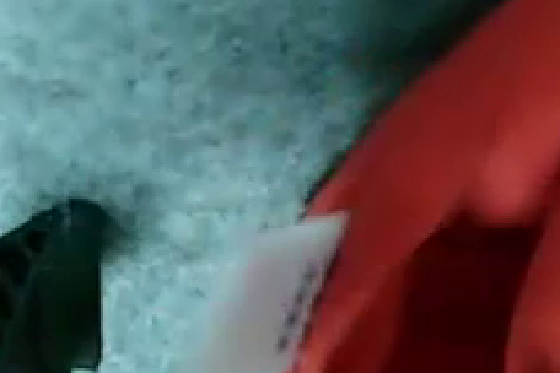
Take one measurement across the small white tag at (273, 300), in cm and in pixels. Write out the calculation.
Physical span ≈ 1.1 cm
Edges: (230, 281), (308, 316)
Span in pixels = sqrt((308 - 230)^2 + (316 - 281)^2) = 85 px
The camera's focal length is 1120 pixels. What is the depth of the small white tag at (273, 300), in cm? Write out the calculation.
Depth = focal length * physical span / span in pixels = 1120 * 1.1 / 85 = 14.5 cm
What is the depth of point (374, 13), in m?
0.122
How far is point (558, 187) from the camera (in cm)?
12.4
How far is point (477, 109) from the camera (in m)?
0.123
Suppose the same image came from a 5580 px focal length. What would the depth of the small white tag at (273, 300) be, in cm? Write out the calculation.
Depth = focal length * physical span / span in pixels = 5580 * 1.1 / 85 = 72.2 cm
